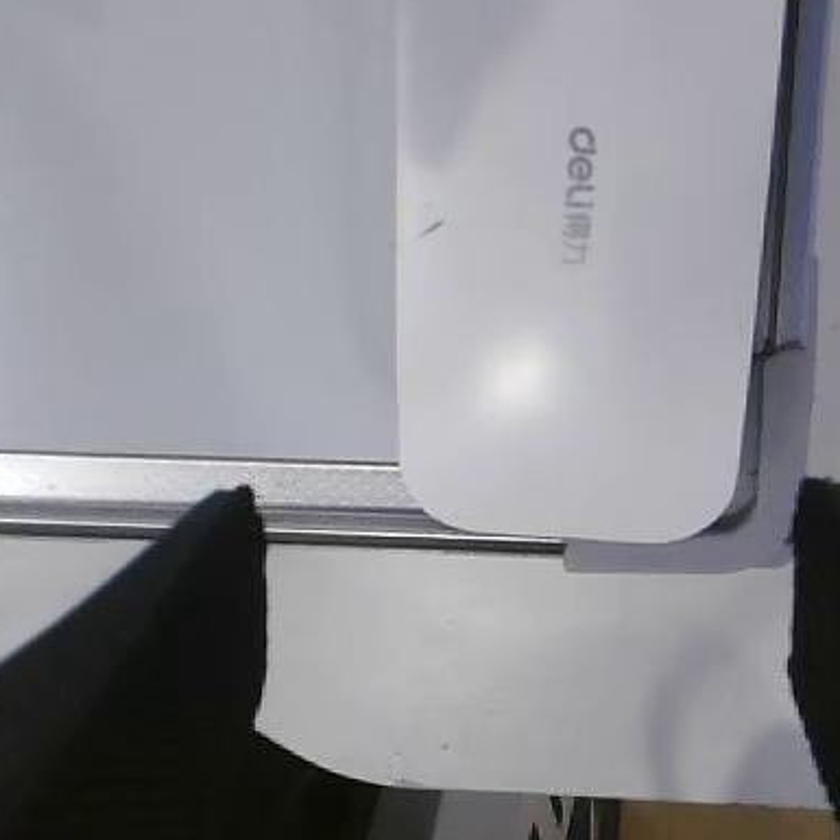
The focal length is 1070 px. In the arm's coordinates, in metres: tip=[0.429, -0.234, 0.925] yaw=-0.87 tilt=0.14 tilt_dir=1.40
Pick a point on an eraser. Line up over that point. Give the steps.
Eraser: pixel (583, 217)
Where the gripper would land: (550, 354)
Error right in the image ≈ 0.006 m
Error up in the image ≈ 0.024 m
Image right, in the arm's axes = (cos(yaw), sin(yaw)) = (cos(-0.87), sin(-0.87)) = (0.645, -0.764)
Image up, in the arm's axes = (-sin(yaw), cos(yaw)) = (0.764, 0.645)
Move = error right * image right + error up * image up = 0.006 * (0.645, -0.764) + 0.024 * (0.764, 0.645) = (0.022, 0.011) m
Goal = tip + move = (0.429, -0.234) + (0.022, 0.011) = (0.451, -0.223) m
Distance to move = sqrt(0.022^2 + 0.011^2) = 0.025 m
Lined up before the move (within 0.02 m)? 0.025 >= 0.02, so no
